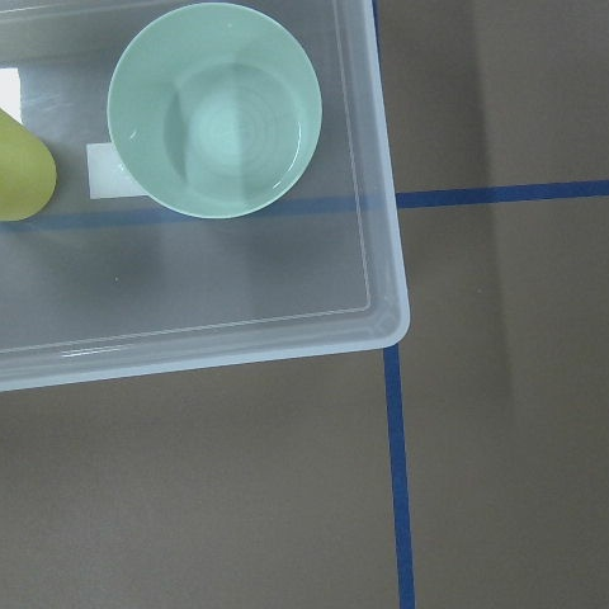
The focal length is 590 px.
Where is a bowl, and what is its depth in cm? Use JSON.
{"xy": [213, 111], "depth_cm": 37.3}
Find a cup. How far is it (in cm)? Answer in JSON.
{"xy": [4, 166], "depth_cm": 30.7}
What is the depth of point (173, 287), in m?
0.38
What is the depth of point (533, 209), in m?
0.38
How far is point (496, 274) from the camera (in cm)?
37.9
